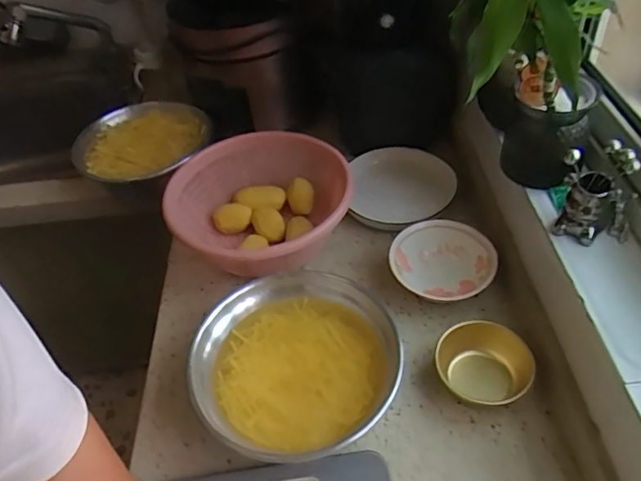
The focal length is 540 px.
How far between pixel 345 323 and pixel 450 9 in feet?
1.511

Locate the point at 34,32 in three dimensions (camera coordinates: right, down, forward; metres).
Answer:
(-0.651, -0.474, 1.219)

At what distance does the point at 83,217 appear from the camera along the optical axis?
1.014 meters

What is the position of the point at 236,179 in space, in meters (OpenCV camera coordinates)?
(-0.147, -0.107, 0.938)

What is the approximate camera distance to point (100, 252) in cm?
102.5

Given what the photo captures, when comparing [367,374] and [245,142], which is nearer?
[367,374]

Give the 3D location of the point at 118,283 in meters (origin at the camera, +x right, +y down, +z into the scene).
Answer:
(-0.380, 0.081, 1.010)

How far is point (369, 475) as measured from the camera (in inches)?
23.82

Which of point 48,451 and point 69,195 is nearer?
point 48,451

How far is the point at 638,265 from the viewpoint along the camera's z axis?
0.618 m

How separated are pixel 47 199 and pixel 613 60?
100.5 cm

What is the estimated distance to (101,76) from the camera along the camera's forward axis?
52.12 inches

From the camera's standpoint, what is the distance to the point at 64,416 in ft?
1.084

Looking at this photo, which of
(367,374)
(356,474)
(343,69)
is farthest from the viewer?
(343,69)

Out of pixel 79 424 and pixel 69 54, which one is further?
pixel 69 54

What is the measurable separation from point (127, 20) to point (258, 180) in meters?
0.528

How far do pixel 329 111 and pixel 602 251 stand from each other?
819 mm

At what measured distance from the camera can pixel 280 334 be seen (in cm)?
71.2

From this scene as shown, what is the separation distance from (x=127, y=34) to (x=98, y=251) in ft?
1.578

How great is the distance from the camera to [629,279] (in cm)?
60.7

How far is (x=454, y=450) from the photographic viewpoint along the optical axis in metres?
0.632

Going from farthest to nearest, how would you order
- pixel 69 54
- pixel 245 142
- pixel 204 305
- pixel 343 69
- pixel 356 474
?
pixel 69 54 → pixel 343 69 → pixel 245 142 → pixel 204 305 → pixel 356 474

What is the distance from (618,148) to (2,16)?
128.5 centimetres
